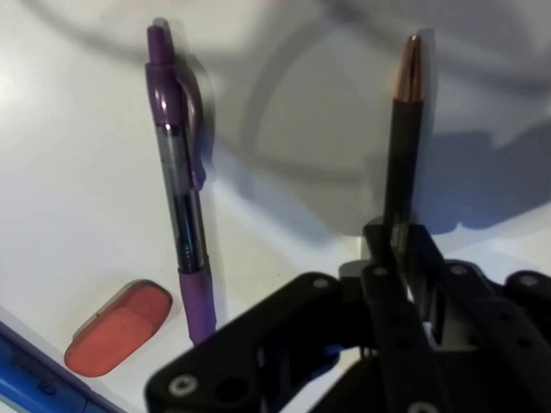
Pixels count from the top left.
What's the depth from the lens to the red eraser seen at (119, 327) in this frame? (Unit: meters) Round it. 0.19 meters
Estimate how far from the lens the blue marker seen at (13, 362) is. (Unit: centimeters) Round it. 19 centimeters
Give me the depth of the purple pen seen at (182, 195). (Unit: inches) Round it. 6 inches
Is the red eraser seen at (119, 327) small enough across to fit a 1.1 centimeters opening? No
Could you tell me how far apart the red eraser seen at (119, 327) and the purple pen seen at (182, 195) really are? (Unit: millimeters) 73 millimeters
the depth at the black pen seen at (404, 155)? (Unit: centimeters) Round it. 15 centimeters
